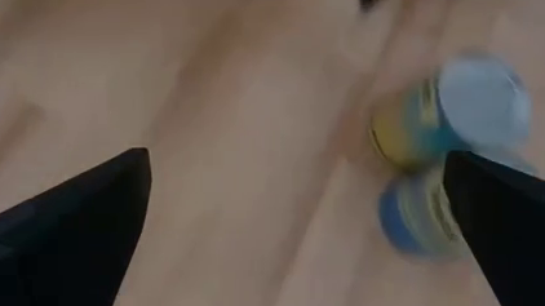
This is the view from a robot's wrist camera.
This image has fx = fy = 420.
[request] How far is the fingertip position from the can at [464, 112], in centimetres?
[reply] Roughly 19.1 cm.
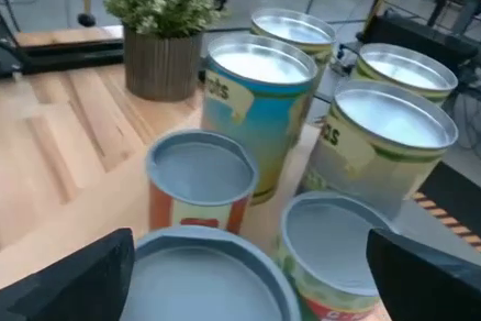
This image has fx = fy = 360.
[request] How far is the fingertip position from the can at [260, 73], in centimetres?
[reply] Roughly 12.7 cm.
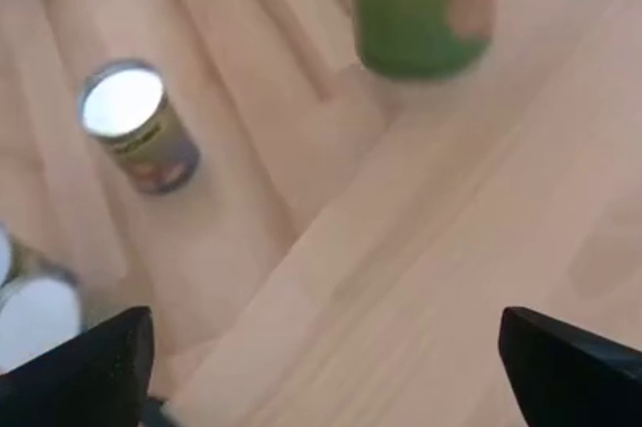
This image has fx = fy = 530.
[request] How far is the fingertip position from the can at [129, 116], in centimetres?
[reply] Roughly 31.2 cm.
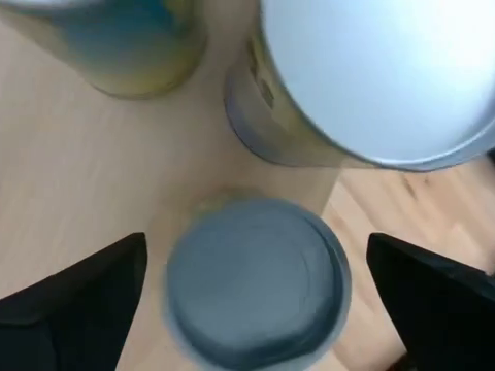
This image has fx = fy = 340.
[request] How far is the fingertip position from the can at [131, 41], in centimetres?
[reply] Roughly 7.2 cm.
